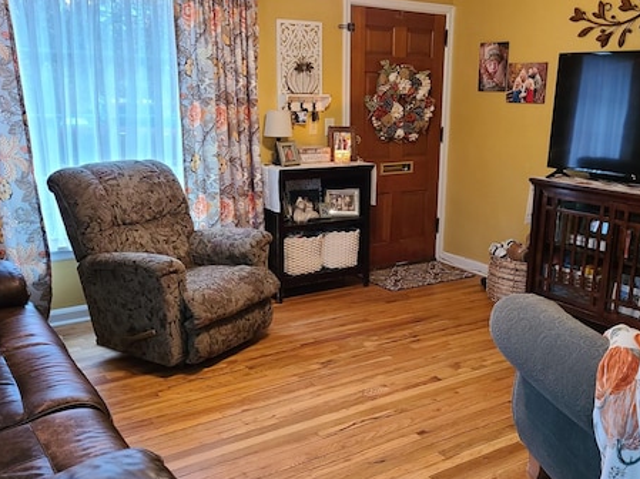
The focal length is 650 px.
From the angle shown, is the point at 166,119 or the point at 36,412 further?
the point at 166,119

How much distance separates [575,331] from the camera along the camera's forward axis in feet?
6.13

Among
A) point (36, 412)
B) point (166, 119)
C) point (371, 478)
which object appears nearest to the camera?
point (36, 412)

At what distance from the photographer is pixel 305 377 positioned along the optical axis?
3.28 m

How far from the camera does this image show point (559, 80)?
4.07 meters

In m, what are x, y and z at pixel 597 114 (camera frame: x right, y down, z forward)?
(1.71, -0.77, 3.87)

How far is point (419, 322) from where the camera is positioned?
4050mm

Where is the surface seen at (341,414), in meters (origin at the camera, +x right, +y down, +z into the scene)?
(0.10, 0.79, 2.90)

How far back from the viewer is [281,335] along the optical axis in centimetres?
385

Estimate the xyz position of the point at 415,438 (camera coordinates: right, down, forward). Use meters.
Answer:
(0.40, 0.84, 2.69)

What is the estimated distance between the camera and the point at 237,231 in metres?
3.88

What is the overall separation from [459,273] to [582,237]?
1.43 meters

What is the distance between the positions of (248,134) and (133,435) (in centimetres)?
226

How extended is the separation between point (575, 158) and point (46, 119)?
3.20m

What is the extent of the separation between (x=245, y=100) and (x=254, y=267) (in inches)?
49.6

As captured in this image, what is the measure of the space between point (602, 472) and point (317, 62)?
3.65 meters

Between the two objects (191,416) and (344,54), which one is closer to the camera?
(191,416)

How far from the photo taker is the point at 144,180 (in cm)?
377

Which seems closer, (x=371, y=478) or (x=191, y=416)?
(x=371, y=478)

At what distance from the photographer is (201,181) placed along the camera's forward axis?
169 inches

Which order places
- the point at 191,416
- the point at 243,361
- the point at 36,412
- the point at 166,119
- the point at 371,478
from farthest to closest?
1. the point at 166,119
2. the point at 243,361
3. the point at 191,416
4. the point at 371,478
5. the point at 36,412

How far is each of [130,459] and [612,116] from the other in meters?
3.48

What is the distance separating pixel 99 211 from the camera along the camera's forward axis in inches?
138
